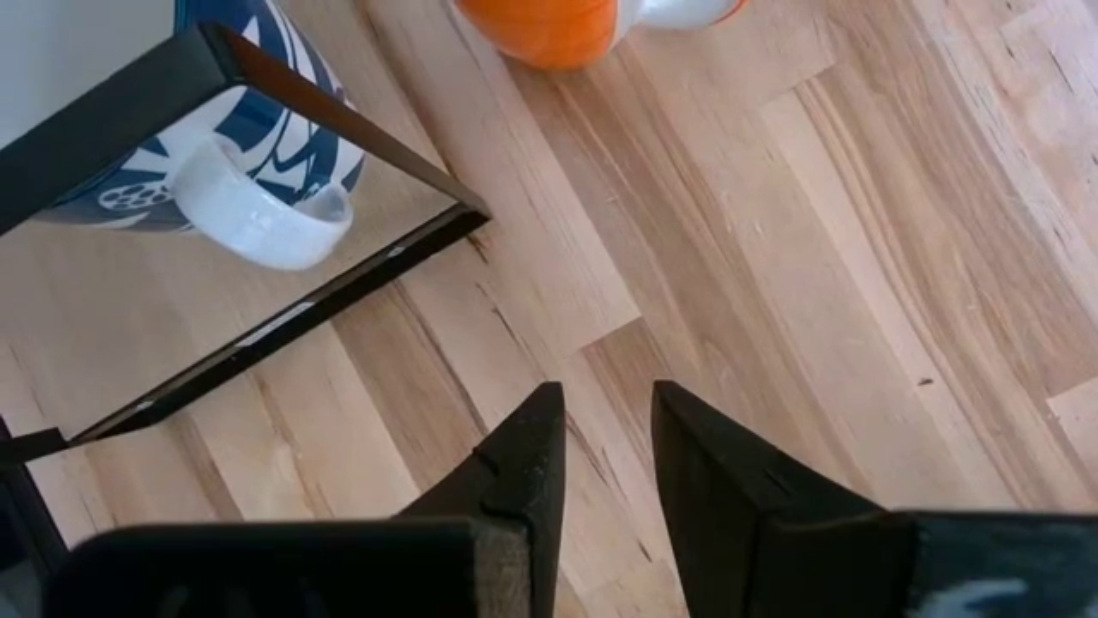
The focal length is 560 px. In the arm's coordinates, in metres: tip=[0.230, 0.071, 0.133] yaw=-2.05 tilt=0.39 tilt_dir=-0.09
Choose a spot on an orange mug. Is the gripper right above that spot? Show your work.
Orange mug: pixel (558, 33)
Going straight down, the gripper lands at: (634, 353)
Offset right in the image ≈ -0.024 m
Offset up in the image ≈ 0.113 m
Image right, in the arm's axes = (cos(yaw), sin(yaw)) = (cos(-2.05), sin(-2.05)) = (-0.461, -0.887)
Image up, in the arm's axes = (-sin(yaw), cos(yaw)) = (0.887, -0.461)
Move = offset right * image right + offset up * image up = -0.024 * (-0.461, -0.887) + 0.113 * (0.887, -0.461) = (0.111, -0.031) m
Target = tip + move = (0.230, 0.071) + (0.111, -0.031) = (0.341, 0.040) m
Distance to move = sqrt(0.111^2 + (-0.031)^2) = 0.115 m
Lined up (within 0.02 m)? 0.115 >= 0.02, so no
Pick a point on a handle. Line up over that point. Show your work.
Handle: pixel (280, 234)
Going straight down, the gripper lands at: (634, 353)
Offset right in the image ≈ -0.080 m
Offset up in the image ≈ 0.036 m
Image right, in the arm's axes = (cos(yaw), sin(yaw)) = (cos(-2.05), sin(-2.05)) = (-0.461, -0.887)
Image up, in the arm's axes = (-sin(yaw), cos(yaw)) = (0.887, -0.461)
Move = offset right * image right + offset up * image up = -0.080 * (-0.461, -0.887) + 0.036 * (0.887, -0.461) = (0.069, 0.054) m
Target = tip + move = (0.230, 0.071) + (0.069, 0.054) = (0.299, 0.125) m
Distance to move = sqrt(0.069^2 + 0.054^2) = 0.088 m
Lined up before moving (within 0.02 m)? 0.088 >= 0.02, so no
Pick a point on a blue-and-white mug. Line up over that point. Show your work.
Blue-and-white mug: pixel (287, 165)
Going straight down, the gripper lands at: (634, 353)
Offset right in the image ≈ -0.096 m
Offset up in the image ≈ 0.061 m
Image right, in the arm's axes = (cos(yaw), sin(yaw)) = (cos(-2.05), sin(-2.05)) = (-0.461, -0.887)
Image up, in the arm's axes = (-sin(yaw), cos(yaw)) = (0.887, -0.461)
Move = offset right * image right + offset up * image up = -0.096 * (-0.461, -0.887) + 0.061 * (0.887, -0.461) = (0.098, 0.057) m
Target = tip + move = (0.230, 0.071) + (0.098, 0.057) = (0.328, 0.128) m
Distance to move = sqrt(0.098^2 + 0.057^2) = 0.113 m
Lined up before moving (within 0.02 m)? 0.113 >= 0.02, so no
